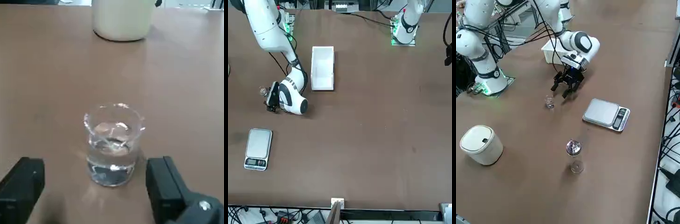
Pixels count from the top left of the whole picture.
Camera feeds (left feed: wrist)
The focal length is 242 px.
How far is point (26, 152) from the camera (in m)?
0.24
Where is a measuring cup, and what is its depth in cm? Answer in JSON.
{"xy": [113, 155], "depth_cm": 19.6}
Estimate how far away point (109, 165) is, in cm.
20.2
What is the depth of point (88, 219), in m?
0.18
